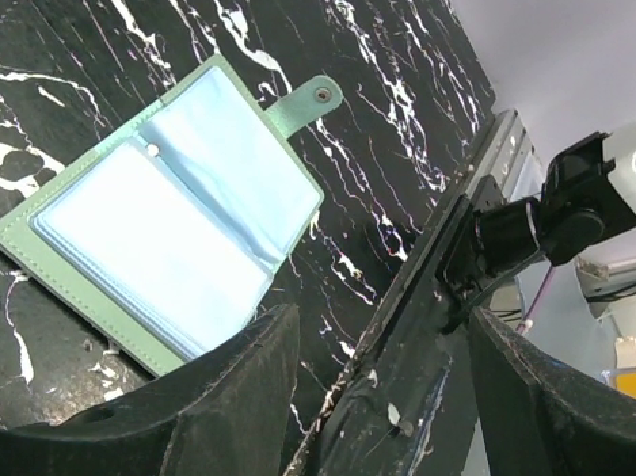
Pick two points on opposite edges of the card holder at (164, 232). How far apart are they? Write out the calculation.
Physical size ≈ 10.2 cm
Edge pixels: (131, 120), (265, 292)
Apparent size = √((265 - 131)² + (292 - 120)²) = 218 px
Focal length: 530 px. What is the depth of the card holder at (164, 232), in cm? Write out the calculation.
Depth = focal length · physical size / apparent size = 530 · 10.2 / 218 = 24.8 cm
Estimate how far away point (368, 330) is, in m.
0.352
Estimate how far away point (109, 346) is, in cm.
21.1
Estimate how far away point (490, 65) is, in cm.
69.9
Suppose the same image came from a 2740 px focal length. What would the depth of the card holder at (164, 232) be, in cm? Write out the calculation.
Depth = focal length · physical size / apparent size = 2740 · 10.2 / 218 = 128.2 cm
